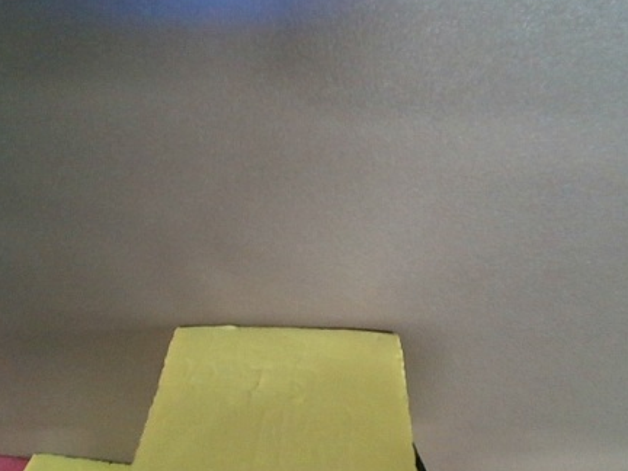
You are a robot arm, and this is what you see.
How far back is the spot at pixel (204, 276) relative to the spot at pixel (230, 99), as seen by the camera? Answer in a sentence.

My estimate is 21 millimetres.

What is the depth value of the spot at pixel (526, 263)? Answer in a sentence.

That's 148 millimetres.

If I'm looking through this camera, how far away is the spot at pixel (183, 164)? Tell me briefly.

Roughly 137 millimetres from the viewpoint.

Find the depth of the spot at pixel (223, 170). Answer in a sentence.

It's roughly 137 millimetres from the lens.

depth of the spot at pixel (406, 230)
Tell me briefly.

144 millimetres or so.

